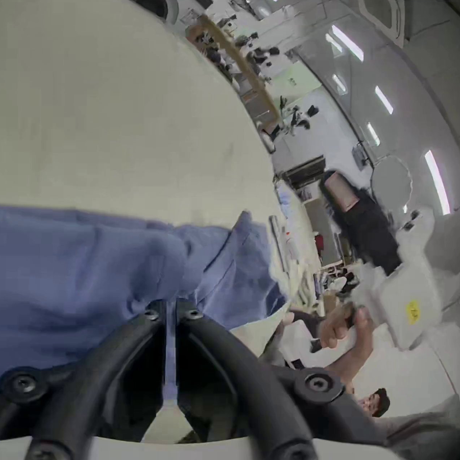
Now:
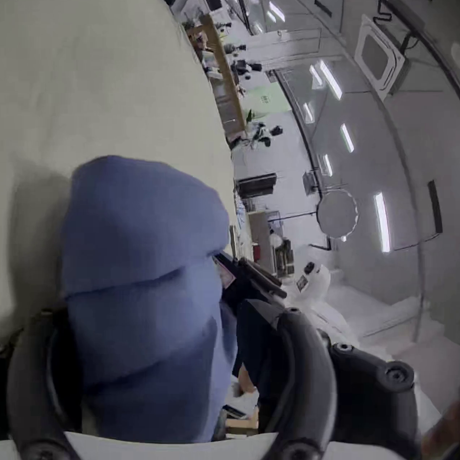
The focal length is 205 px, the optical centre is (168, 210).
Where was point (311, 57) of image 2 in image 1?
[322, 25]
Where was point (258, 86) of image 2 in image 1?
[282, 70]
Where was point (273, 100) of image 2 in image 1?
[300, 80]
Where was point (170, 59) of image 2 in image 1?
[167, 73]
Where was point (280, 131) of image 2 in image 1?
[316, 110]
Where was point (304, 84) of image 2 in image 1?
[326, 55]
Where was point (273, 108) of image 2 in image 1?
[303, 88]
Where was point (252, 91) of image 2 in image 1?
[278, 76]
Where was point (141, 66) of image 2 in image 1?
[132, 91]
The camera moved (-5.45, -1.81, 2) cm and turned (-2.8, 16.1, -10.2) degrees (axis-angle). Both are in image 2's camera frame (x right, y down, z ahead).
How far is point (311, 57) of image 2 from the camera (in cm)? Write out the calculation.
Same point in image 1: (322, 25)
Lens distortion: too large to triangulate
Estimated depth ≈ 447.3 cm
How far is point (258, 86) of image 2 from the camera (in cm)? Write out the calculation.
Same point in image 1: (282, 70)
Lens distortion: too large to triangulate
Estimated depth ≈ 452.0 cm
